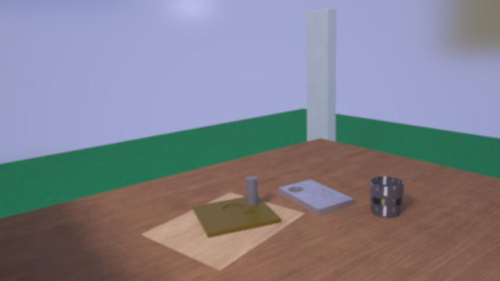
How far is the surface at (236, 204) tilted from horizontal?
About 5 degrees.
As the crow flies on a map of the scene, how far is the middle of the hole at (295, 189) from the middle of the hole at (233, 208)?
About 19 centimetres.
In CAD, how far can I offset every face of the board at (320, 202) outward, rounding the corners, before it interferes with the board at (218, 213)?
About 7 centimetres.
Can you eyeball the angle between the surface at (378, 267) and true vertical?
About 90 degrees.
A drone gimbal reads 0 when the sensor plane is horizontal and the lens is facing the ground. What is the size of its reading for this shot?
About 76 degrees.
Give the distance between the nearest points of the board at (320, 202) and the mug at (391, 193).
About 4 centimetres.
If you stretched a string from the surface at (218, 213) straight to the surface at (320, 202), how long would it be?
About 25 centimetres.
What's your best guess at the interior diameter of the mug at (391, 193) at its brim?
About 7 centimetres.
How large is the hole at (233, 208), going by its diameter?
About 5 centimetres.
